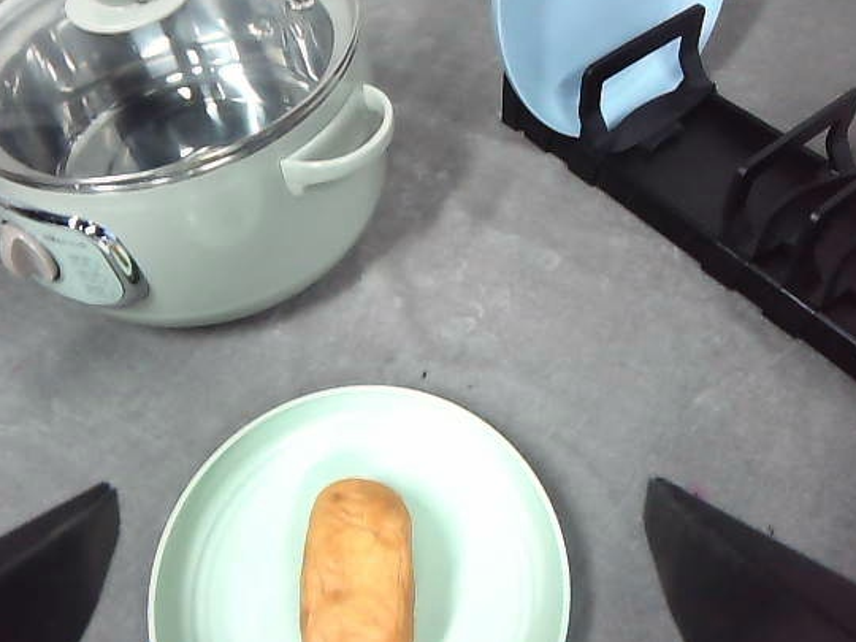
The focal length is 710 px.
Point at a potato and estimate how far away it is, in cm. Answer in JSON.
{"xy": [359, 547], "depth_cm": 31.9}
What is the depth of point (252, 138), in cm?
36.0
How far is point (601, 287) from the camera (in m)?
0.452
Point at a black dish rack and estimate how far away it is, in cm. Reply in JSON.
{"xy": [774, 216], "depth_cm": 43.9}
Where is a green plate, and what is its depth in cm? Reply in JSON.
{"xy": [489, 547], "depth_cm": 36.0}
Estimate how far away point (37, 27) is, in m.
0.460
